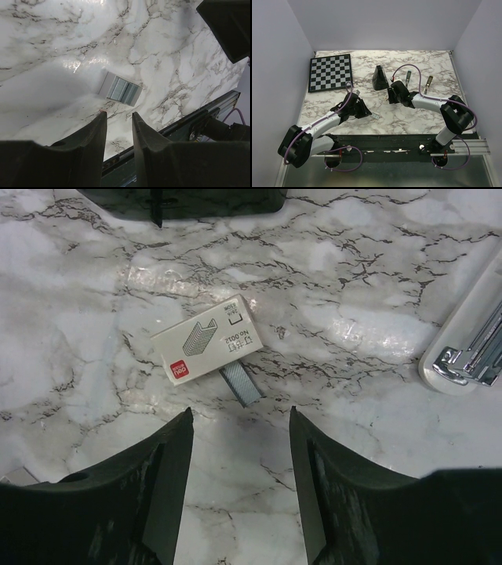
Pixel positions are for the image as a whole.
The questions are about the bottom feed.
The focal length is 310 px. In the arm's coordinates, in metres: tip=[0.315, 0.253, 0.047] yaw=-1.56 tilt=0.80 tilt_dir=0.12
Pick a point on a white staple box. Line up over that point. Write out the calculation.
White staple box: at (207, 339)
Going straight down, the gripper lands at: (248, 408)
Gap right in the picture ≈ -0.020 m
Gap up in the picture ≈ 0.039 m
Picture right, in the arm's axes = (cos(yaw), sin(yaw)) = (cos(-1.56), sin(-1.56)) = (0.011, -1.000)
Picture up, in the arm's axes = (-sin(yaw), cos(yaw)) = (1.000, 0.011)
Move = gap right · picture right + gap up · picture up = -0.020 · (0.011, -1.000) + 0.039 · (1.000, 0.011) = (0.039, 0.020) m
Goal = tip + move = (0.315, 0.253) + (0.039, 0.020) = (0.354, 0.273) m
Distance to move = √(0.039² + 0.020²) = 0.044 m
Lined up before moving (within 0.02 m)? 0.044 ≥ 0.02, so no
